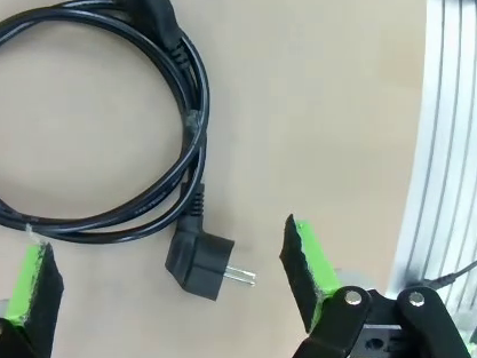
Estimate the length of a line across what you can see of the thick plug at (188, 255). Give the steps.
Physical size ~ 3.6 cm
Edges: (167, 268), (221, 237)
Size in pixels = sqrt((221 - 167)**2 + (268 - 237)**2) = 62 px
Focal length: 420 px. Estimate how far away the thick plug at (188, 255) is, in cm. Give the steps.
Depth = focal length * physical size / size in pixels = 420 * 3.6 / 62 = 24.4 cm
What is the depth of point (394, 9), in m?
0.248
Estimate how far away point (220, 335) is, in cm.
26.1
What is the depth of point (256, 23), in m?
0.240
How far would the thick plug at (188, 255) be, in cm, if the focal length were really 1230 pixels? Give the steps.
Depth = focal length * physical size / size in pixels = 1230 * 3.6 / 62 = 71.4 cm
